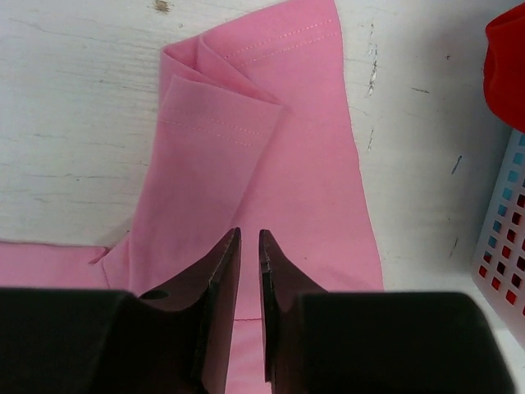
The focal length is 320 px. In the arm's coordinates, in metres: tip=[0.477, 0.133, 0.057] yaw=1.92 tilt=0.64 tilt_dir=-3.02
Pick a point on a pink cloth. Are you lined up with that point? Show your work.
Pink cloth: pixel (256, 152)
Where the gripper would land, going straight down: (241, 214)
Offset right in the image: about 0.009 m
Offset up in the image: about 0.035 m
Image right, in the arm's axes = (cos(yaw), sin(yaw)) = (cos(1.92), sin(1.92)) = (-0.342, 0.940)
Image up, in the arm's axes = (-sin(yaw), cos(yaw)) = (-0.940, -0.342)
Move = offset right * image right + offset up * image up = 0.009 * (-0.342, 0.940) + 0.035 * (-0.940, -0.342) = (-0.036, -0.004) m
Target = tip + move = (0.477, 0.133) + (-0.036, -0.004) = (0.441, 0.129) m
Length of the move = sqrt((-0.036)^2 + (-0.004)^2) = 0.036 m
Lined up (within 0.02 m)? 0.036 >= 0.02, so no
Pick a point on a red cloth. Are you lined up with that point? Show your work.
Red cloth: pixel (504, 85)
Where the gripper would land, going straight down: (241, 214)
Offset right in the image: about 0.107 m
Offset up in the image: about 0.068 m
Image right, in the arm's axes = (cos(yaw), sin(yaw)) = (cos(1.92), sin(1.92)) = (-0.342, 0.940)
Image up, in the arm's axes = (-sin(yaw), cos(yaw)) = (-0.940, -0.342)
Move = offset right * image right + offset up * image up = 0.107 * (-0.342, 0.940) + 0.068 * (-0.940, -0.342) = (-0.101, 0.077) m
Target = tip + move = (0.477, 0.133) + (-0.101, 0.077) = (0.376, 0.210) m
Length of the move = sqrt((-0.101)^2 + 0.077^2) = 0.127 m
Lined up (within 0.02 m)? 0.127 >= 0.02, so no
